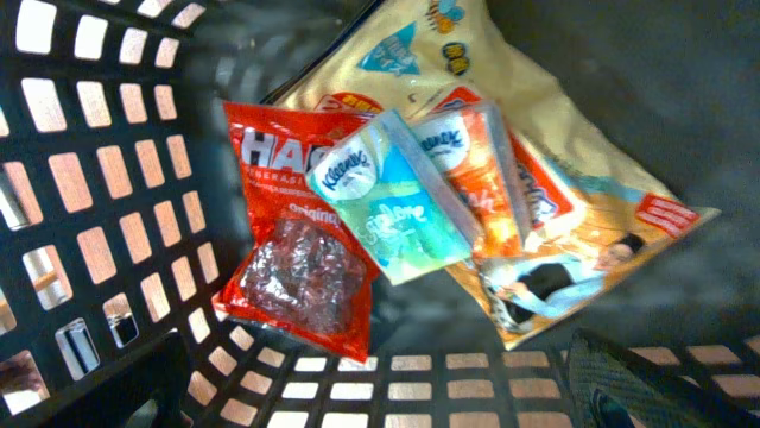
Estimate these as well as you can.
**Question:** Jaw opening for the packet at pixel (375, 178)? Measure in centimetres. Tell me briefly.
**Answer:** To grasp the packet at pixel (375, 178), the gripper must open about 5 cm.

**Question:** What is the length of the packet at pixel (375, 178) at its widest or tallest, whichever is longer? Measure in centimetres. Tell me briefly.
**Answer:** The real-world length of the packet at pixel (375, 178) comes to approximately 7 cm.

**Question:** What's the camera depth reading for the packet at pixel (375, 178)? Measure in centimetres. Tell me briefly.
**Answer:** Along the camera's viewing axis, the packet at pixel (375, 178) is 17 cm out.

